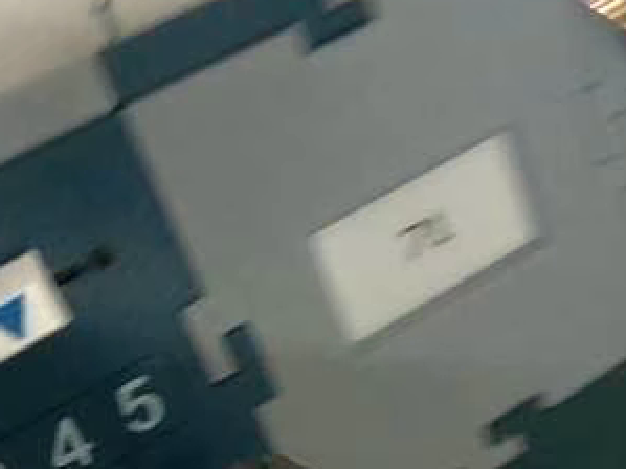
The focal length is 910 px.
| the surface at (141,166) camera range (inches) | 6 |
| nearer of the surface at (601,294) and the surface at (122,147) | surface at (122,147) |
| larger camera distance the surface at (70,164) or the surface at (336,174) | surface at (336,174) |
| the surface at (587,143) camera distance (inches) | 8 |
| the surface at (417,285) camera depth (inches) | 8 |
